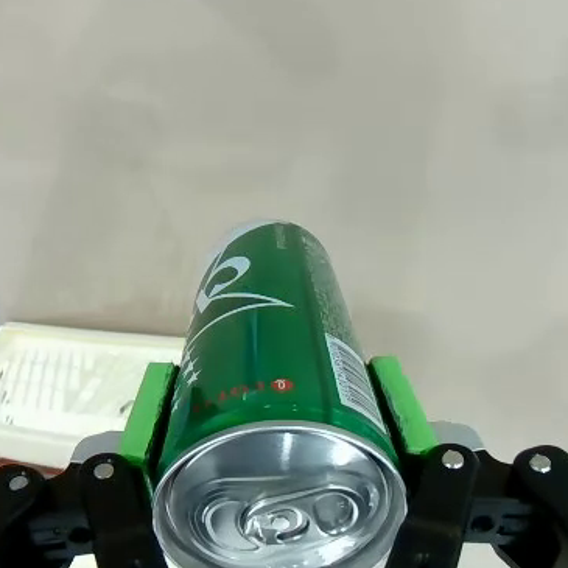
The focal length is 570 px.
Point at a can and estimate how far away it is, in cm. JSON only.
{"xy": [282, 486], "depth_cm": 10.1}
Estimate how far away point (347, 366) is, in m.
0.125
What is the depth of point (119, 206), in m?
0.467
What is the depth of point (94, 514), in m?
0.086
